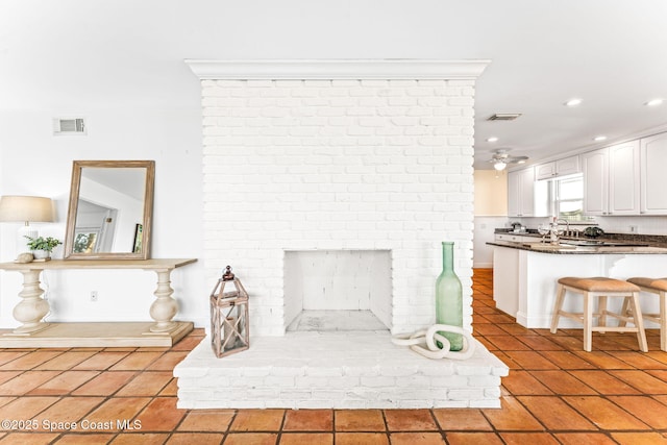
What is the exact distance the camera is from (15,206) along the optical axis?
3014 millimetres

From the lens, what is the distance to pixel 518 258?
3.64 metres

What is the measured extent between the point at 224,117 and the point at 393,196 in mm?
1388

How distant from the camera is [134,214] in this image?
3352mm

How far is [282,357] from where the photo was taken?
2162 millimetres

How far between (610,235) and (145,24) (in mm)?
6225

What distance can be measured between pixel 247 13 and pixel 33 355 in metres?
3.24

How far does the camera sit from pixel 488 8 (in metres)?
1.79

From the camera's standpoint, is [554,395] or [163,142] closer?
[554,395]

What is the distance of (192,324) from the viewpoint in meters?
3.38

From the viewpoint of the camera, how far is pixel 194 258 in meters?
3.30

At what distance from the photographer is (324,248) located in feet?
8.23

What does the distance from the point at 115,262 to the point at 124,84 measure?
63.5 inches

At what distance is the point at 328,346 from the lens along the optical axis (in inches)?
91.7

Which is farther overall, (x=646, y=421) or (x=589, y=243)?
(x=589, y=243)

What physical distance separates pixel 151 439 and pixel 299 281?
1489 mm

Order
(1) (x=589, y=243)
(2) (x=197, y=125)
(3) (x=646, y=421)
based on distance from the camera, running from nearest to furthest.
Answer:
(3) (x=646, y=421)
(2) (x=197, y=125)
(1) (x=589, y=243)

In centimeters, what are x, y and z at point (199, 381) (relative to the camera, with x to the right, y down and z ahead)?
(-83, 99, 206)

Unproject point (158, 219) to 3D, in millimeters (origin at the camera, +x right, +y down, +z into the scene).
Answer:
(-1771, -32, 3369)

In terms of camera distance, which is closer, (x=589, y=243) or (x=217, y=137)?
(x=217, y=137)

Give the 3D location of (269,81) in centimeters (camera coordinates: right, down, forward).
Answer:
(-48, -105, 247)

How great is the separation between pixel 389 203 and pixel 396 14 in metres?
1.20

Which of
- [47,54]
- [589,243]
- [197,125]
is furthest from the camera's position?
[589,243]
